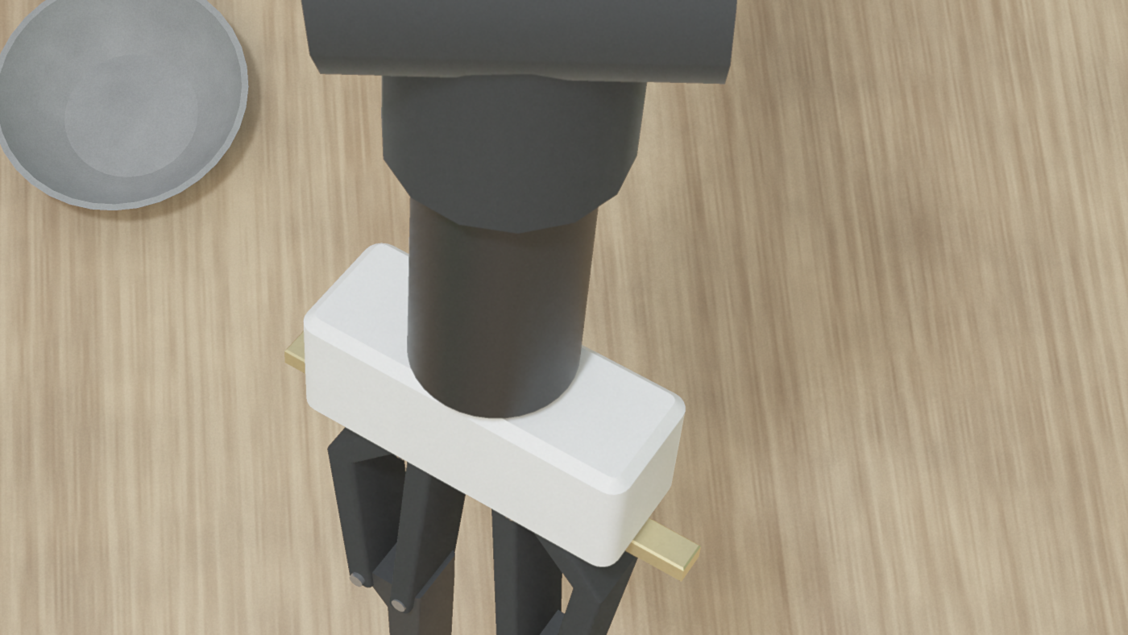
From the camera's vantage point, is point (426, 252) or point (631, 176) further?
point (631, 176)

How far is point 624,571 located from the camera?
0.57 metres

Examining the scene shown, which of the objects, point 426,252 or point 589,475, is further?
point 589,475

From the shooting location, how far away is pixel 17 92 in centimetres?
98.8

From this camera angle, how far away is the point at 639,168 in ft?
3.27

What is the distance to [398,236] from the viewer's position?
98.7 centimetres

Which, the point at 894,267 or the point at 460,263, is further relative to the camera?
the point at 894,267

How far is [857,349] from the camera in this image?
3.179 ft

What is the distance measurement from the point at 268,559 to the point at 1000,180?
375 mm

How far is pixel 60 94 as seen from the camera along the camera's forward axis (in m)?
1.00

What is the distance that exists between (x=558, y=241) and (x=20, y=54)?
578 mm

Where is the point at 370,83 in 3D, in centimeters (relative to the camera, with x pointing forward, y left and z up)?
(101.1, 9.1, 11.0)

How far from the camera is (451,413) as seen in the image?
20.93 inches

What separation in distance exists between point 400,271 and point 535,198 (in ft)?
0.35

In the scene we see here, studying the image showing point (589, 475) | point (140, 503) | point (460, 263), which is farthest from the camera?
point (140, 503)

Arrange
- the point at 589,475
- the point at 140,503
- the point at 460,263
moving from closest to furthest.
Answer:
1. the point at 460,263
2. the point at 589,475
3. the point at 140,503

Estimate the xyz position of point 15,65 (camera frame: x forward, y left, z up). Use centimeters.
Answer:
(98.7, 25.1, 11.5)

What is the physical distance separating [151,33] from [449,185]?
1.939ft

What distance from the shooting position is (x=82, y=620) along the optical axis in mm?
932

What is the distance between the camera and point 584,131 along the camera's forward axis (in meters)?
0.44

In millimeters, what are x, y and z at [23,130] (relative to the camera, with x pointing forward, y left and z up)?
(984, 247, 86)

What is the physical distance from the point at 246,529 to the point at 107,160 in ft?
0.61

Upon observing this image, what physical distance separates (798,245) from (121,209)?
30.6cm
